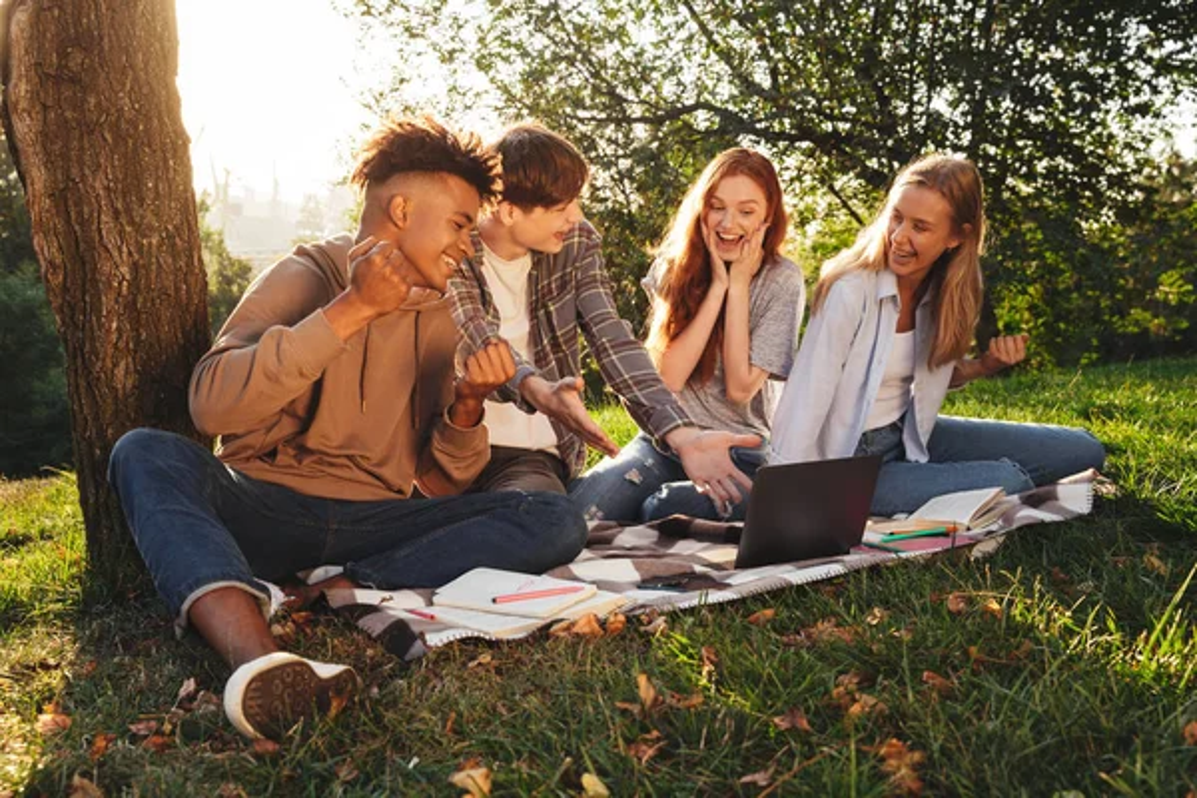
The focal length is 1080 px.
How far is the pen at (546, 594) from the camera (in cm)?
292.7
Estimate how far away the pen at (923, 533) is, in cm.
355.7
